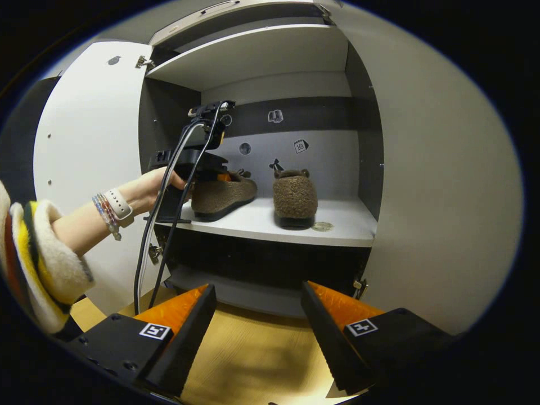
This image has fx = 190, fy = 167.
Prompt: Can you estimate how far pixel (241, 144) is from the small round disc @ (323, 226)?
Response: Approximately 39.8 cm.

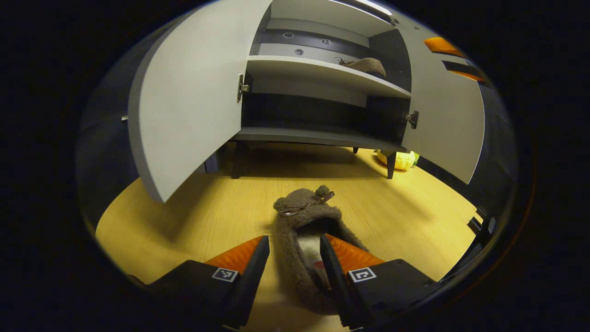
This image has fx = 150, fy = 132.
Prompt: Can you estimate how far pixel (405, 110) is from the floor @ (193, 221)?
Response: Approximately 62.8 cm.

